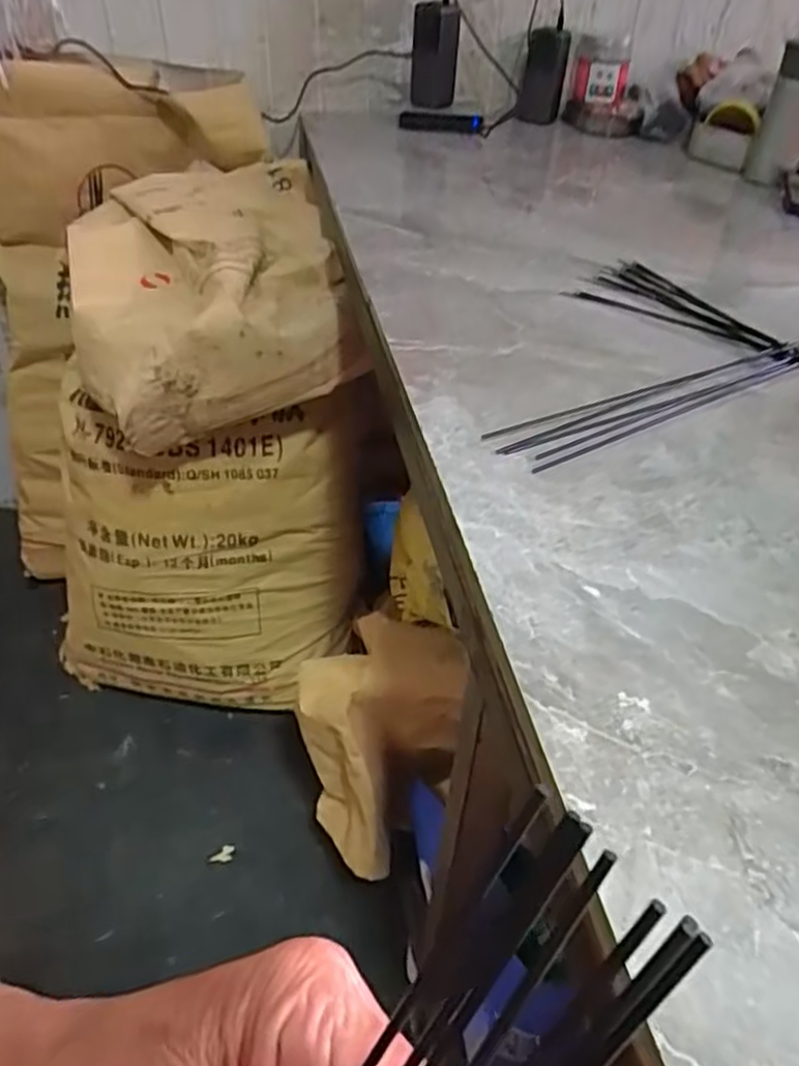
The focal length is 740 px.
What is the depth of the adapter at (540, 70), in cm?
115.8
